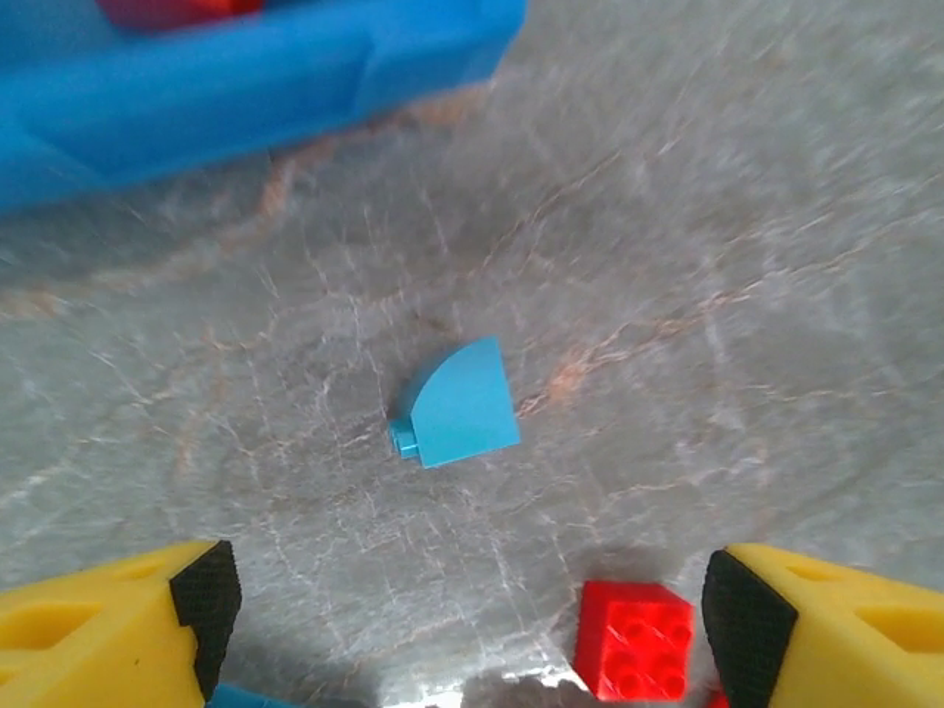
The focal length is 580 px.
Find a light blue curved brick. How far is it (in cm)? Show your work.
Pixel: (457, 406)
Opposite edges: (436, 363), (463, 459)
Size in the image = sqrt((463 - 436)^2 + (459 - 363)^2) = 100 px
Physical size: about 2.8 cm
Depth = focal length * physical size / size in the image = 580 * 2.8 / 100 = 16.2 cm
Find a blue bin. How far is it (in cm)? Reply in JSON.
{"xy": [221, 89], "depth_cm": 12.7}
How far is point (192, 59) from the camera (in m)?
0.123
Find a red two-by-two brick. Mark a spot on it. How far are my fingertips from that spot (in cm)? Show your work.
Where the fingertips would meet: at (472, 570), depth: about 9.4 cm
Red two-by-two brick: at (634, 639), depth: about 18.6 cm
Forward = object depth - fingertip depth = 18.6 - 9.4 = 9.2 cm
Right of the fingertips: about 5.4 cm
Down from the fingertips: about 5.7 cm
Distance = sqrt(forward^2 + right^2 + down^2) = sqrt(9.2^2 + 5.4^2 + 5.7^2) = 12.1 cm
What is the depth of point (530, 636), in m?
0.197
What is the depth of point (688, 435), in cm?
21.3
